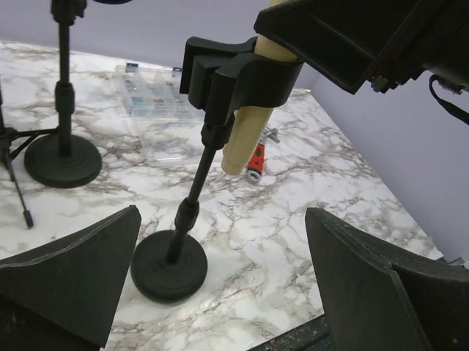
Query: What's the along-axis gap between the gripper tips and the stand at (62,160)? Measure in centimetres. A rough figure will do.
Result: about 23 centimetres
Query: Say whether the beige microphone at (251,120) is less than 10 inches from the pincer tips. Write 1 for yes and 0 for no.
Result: 1
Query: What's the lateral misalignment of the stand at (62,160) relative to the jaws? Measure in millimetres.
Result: left 267 millimetres
